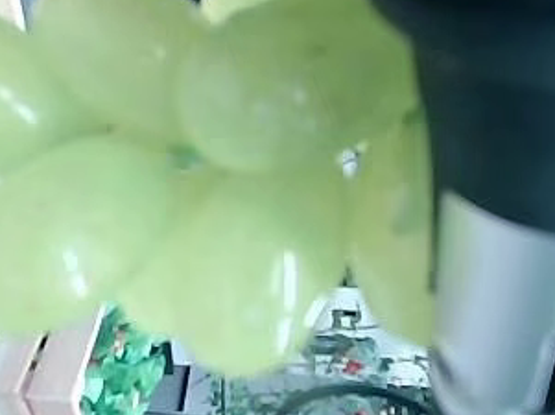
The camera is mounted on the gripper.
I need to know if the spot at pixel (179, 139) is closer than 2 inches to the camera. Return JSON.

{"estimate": false}

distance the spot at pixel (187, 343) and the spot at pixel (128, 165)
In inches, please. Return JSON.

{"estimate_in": 1.3}

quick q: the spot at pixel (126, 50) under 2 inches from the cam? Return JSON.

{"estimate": false}

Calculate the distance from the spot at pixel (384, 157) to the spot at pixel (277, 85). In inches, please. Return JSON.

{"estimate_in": 0.8}

